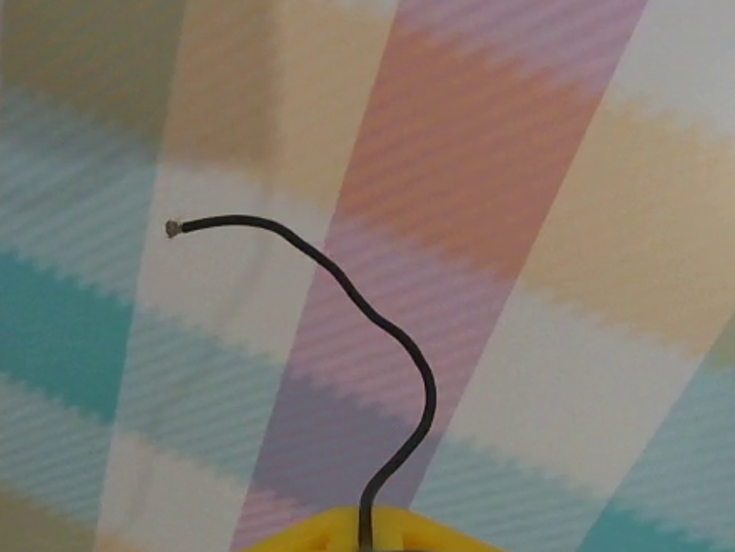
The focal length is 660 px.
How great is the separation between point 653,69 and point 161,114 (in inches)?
8.23

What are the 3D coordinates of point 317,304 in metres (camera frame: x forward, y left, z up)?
(0.320, 0.024, -0.014)

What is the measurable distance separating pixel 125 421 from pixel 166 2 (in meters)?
0.230

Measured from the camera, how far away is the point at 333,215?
30.2cm

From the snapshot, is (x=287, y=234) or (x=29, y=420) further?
(x=29, y=420)

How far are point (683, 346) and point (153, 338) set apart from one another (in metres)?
0.260

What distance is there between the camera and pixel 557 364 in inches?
11.91

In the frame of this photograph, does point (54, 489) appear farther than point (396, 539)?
Yes

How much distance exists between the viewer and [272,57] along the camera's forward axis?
0.926 ft

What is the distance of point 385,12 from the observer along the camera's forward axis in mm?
265

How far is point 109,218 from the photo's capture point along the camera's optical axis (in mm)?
330

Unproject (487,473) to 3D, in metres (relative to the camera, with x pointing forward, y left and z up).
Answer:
(0.332, -0.061, -0.101)

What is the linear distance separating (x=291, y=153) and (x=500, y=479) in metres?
0.191

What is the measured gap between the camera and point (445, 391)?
0.321 metres

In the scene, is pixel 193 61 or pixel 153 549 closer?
pixel 193 61

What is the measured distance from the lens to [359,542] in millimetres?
78

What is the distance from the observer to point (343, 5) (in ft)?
0.879

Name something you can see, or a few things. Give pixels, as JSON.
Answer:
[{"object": "thin black cable", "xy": [428, 376]}]
